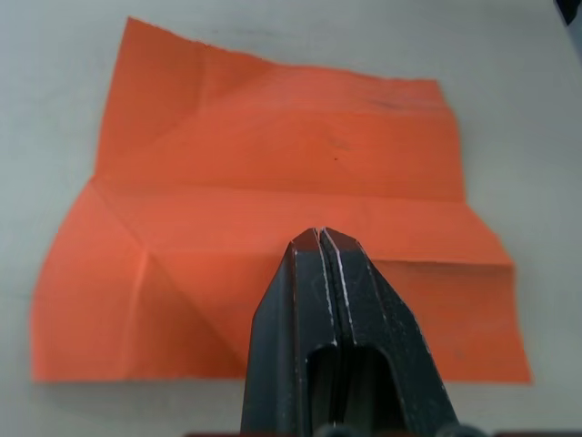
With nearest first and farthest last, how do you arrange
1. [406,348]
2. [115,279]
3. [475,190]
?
[406,348]
[115,279]
[475,190]

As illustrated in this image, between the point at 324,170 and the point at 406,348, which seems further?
the point at 324,170

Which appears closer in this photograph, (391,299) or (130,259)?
(391,299)

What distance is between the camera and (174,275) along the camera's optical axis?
96mm

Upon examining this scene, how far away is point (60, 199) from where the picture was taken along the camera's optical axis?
11.2 centimetres

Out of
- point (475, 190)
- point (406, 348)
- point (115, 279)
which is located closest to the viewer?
point (406, 348)

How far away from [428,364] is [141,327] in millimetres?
67

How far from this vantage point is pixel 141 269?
97mm

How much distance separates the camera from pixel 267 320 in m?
0.063

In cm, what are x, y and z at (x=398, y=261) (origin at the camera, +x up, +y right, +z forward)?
(-1.3, 3.2, 10.8)

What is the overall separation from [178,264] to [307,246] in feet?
0.136

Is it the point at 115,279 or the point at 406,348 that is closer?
the point at 406,348

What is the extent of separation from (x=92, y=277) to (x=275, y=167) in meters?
0.064

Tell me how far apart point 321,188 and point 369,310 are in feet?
0.208

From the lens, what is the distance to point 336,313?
0.063 meters

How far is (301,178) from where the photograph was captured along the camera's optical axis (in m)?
0.121

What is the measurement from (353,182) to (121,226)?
7.5 centimetres

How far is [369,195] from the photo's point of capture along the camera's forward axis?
123 mm

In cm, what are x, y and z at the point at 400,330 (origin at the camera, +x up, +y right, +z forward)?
(-1.9, 1.9, 6.1)

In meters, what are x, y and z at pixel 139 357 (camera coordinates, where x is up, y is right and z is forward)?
(-0.034, -0.037, 0.086)

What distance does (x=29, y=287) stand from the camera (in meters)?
0.100

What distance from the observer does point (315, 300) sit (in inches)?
2.48

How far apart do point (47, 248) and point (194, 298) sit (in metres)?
0.049
